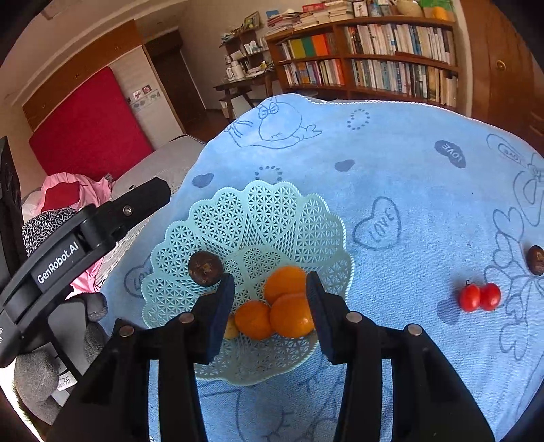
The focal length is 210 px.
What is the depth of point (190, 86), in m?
4.33
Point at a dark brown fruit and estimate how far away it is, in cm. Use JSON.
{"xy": [206, 267], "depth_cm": 22.3}
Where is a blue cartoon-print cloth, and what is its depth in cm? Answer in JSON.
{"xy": [407, 176], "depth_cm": 25.1}
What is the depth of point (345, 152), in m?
0.33
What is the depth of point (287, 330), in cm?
14.1
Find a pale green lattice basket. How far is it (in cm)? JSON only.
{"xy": [272, 217], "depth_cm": 25.3}
